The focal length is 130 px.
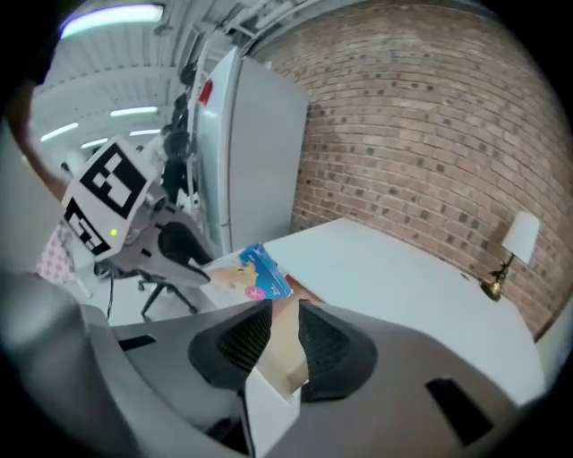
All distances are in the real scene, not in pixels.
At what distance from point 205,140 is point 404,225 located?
112.9 centimetres

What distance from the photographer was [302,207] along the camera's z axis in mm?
1008

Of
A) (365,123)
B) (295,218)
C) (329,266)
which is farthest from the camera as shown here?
(295,218)

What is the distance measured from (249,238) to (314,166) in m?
0.634

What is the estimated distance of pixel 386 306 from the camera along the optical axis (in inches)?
9.99

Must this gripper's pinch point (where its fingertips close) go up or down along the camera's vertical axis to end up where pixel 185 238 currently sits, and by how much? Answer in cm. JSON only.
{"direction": "up", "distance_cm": 4.0}

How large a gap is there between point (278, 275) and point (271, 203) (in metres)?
0.707

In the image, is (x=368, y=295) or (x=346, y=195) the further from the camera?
(x=346, y=195)

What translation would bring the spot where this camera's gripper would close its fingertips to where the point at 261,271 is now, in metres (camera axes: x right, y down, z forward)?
(-0.023, -0.004, 0.046)

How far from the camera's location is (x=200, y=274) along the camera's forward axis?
0.499ft

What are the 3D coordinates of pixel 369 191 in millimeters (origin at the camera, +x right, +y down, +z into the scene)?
(447, -207, 657)

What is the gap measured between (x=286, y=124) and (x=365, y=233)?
733 mm

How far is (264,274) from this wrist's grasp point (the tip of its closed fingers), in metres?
0.051

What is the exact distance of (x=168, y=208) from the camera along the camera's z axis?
0.149m

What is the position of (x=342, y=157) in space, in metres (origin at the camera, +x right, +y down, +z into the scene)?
(0.324, -0.424, 0.708)

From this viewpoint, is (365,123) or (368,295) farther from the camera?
(365,123)

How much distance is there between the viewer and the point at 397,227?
23.21 inches

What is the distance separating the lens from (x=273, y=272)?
0.154 metres

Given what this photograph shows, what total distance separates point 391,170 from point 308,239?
0.559 metres

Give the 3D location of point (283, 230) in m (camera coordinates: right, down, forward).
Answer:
(-0.031, 0.005, 1.017)

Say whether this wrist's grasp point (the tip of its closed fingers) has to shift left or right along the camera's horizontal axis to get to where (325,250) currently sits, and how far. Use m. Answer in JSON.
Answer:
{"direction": "right", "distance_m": 0.135}

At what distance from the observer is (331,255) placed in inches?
16.72

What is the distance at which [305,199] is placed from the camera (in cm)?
96.8

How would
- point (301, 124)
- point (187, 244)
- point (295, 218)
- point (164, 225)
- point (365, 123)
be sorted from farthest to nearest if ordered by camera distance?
point (295, 218) → point (301, 124) → point (365, 123) → point (187, 244) → point (164, 225)

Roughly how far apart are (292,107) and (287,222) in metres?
0.763

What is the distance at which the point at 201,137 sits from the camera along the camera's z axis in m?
0.614

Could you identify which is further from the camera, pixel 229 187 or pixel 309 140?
pixel 309 140
